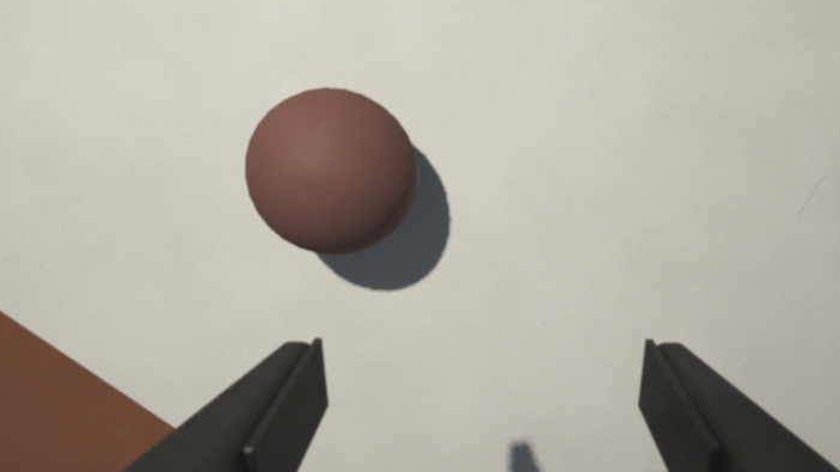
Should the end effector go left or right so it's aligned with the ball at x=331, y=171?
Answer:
left
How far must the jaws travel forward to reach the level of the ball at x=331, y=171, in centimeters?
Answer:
about 9.1 cm
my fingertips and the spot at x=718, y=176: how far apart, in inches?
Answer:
about 7.8 in
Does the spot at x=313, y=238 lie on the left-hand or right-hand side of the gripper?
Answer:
left
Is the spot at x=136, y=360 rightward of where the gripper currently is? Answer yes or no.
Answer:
no
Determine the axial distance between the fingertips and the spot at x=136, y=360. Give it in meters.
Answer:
about 0.137 m
